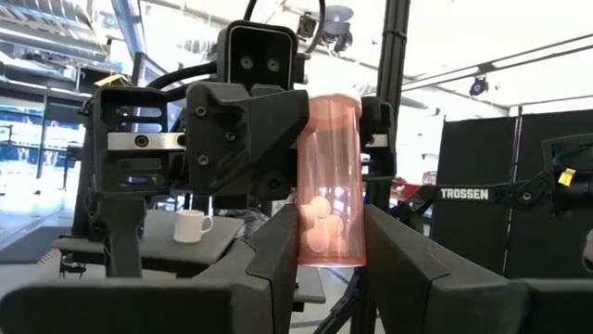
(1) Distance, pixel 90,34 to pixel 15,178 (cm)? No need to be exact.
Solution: 211
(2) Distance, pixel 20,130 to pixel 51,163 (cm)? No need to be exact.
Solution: 56
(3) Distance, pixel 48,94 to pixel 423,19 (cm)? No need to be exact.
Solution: 479
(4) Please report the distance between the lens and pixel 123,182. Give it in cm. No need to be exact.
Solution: 16
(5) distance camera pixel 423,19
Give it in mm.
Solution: 3199
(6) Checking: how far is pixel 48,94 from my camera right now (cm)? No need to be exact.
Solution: 397
